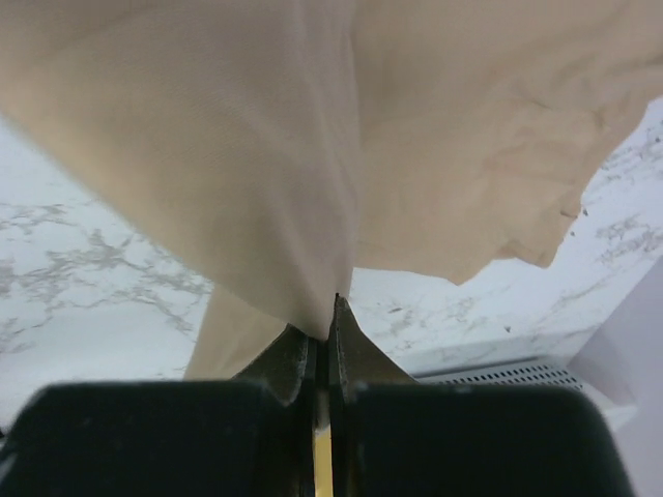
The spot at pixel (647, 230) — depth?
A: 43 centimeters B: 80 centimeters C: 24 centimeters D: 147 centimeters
A: 43 centimeters
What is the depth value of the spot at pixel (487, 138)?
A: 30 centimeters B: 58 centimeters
A: 30 centimeters
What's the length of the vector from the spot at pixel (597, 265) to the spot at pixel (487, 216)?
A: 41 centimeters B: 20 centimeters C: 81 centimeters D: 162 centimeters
B: 20 centimeters
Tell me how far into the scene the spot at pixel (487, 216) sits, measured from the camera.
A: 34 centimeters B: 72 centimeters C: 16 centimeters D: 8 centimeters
A: 34 centimeters
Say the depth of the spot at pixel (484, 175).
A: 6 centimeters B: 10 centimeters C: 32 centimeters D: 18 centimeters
C: 32 centimeters
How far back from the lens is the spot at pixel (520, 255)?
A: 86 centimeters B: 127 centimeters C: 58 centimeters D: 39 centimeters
D: 39 centimeters
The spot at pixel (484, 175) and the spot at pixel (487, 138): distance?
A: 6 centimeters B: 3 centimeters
B: 3 centimeters
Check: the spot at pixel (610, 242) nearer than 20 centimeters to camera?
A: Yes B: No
B: No
